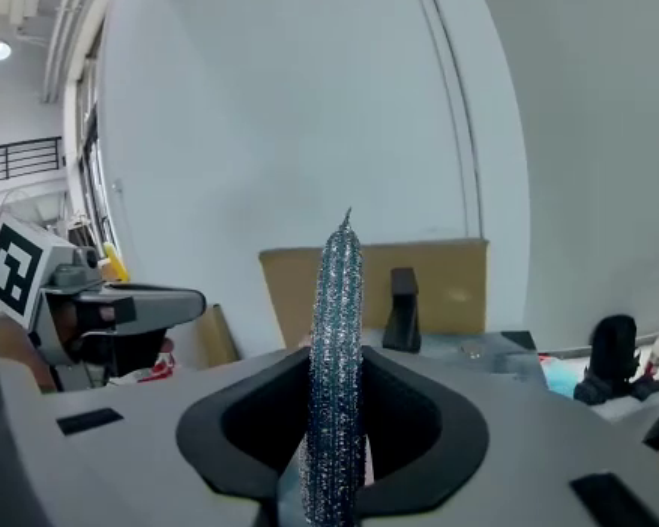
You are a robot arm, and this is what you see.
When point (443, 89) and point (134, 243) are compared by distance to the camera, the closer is point (443, 89).
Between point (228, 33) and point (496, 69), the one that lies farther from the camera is point (228, 33).
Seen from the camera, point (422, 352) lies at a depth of 43.3 cm.
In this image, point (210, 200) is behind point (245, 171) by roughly 11.2 cm.
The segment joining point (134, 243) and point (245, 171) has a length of 122.4 cm.
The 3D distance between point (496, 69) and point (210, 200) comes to 88.9 cm.
